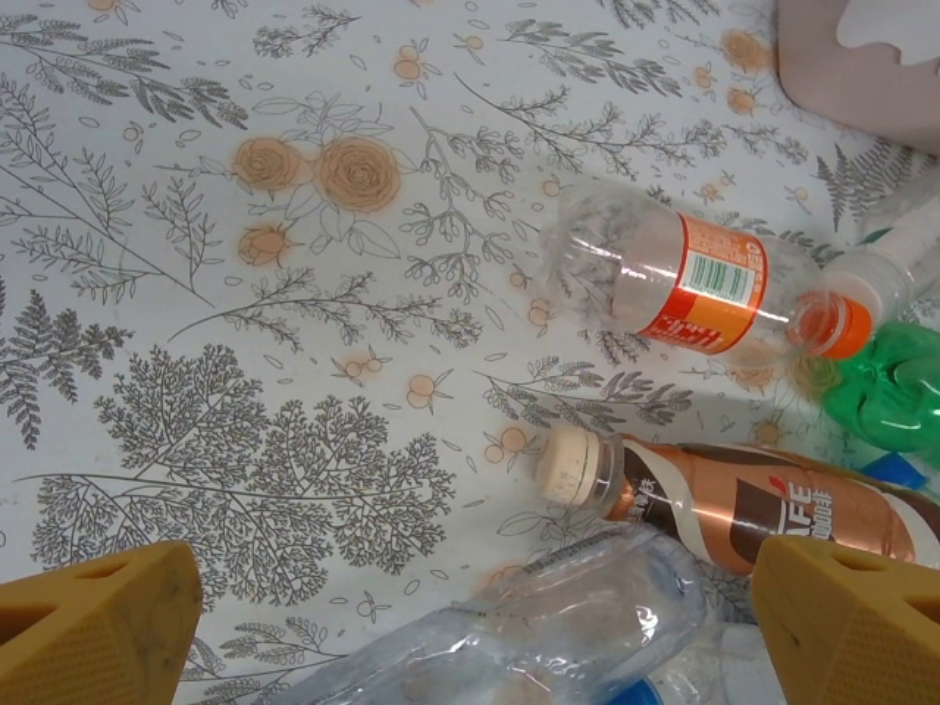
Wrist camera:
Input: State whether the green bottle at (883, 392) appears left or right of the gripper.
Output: Relative to my fingers, the green bottle at (883, 392) is on my right.
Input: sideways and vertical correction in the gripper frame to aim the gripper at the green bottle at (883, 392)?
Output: To line the gripper up with the green bottle at (883, 392) in its own frame, it should move 0.196 meters right and 0.062 meters down.
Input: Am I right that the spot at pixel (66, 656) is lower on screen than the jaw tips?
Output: Yes.
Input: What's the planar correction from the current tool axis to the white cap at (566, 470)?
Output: To center the white cap at (566, 470) on the tool axis, the gripper moves 0.038 meters right and 0.071 meters down.
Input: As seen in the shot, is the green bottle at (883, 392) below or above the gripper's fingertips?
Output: The green bottle at (883, 392) appears above the gripper's fingertips in the shot.
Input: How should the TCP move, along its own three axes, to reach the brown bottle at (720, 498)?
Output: In the end effector's own frame, reaching the brown bottle at (720, 498) takes a move of 0.099 meters right, 0.079 meters down and 0.113 meters forward.
